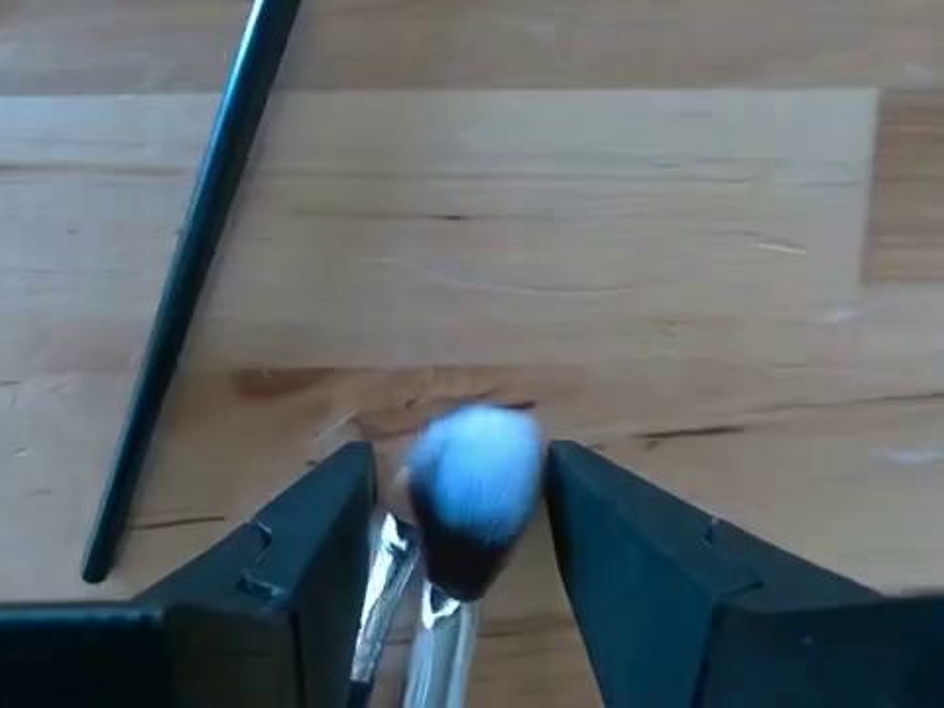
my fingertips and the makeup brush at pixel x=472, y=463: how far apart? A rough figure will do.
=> About 1 cm
